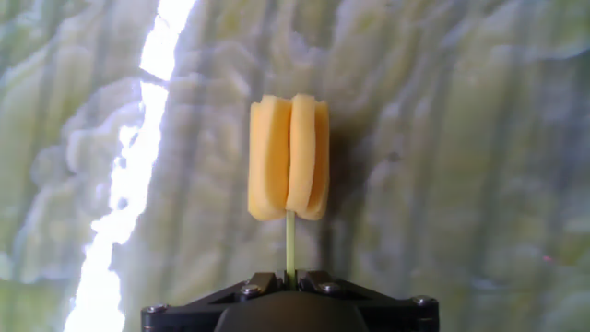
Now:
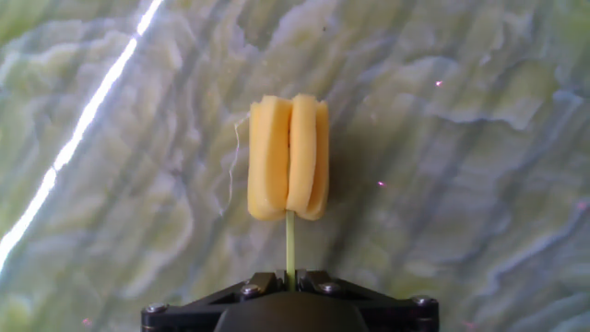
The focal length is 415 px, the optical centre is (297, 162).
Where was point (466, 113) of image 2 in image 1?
[570, 46]
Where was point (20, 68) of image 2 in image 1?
[84, 144]
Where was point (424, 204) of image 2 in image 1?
[556, 156]
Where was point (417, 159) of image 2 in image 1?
[532, 110]
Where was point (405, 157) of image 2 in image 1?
[518, 112]
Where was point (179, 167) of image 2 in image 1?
hidden
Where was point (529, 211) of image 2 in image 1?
out of view
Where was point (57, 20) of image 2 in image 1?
[106, 85]
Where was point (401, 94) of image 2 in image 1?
[493, 47]
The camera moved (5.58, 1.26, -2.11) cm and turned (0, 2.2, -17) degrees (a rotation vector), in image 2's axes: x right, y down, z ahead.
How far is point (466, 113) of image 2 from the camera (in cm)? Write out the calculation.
In image 1: (570, 46)
Lens distortion: small
Corrected for the turn = (570, 46) rotated by (0, -2.2, 17) degrees = (569, 129)
Shift in x = 569 - 466 = 103 px
Pixels from centre = 569 - 297 = 272 px
Depth = (focal length × move right - pixels from centre × move ahead) / shift = (415 × 5.58 - 272 × (-2.11)) / 103 = (2315.7 - (-573.92)) / 103 = 2889.62 / 103 = 28.1 cm
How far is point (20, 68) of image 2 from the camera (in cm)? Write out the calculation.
In image 1: (84, 144)
Lens distortion: small
Corrected for the turn = (84, 144) rotated by (0, -2.2, 17) degrees = (79, 79)
Shift in x = 79 - 20 = 59 px
Pixels from centre = 79 - 297 = -218 px
Depth = (focal length × move right - pixels from centre × move ahead) / shift = (415 × 5.58 - (-218) × (-2.11)) / 59 = (2315.7 - 459.98) / 59 = 1855.72 / 59 = 31.5 cm
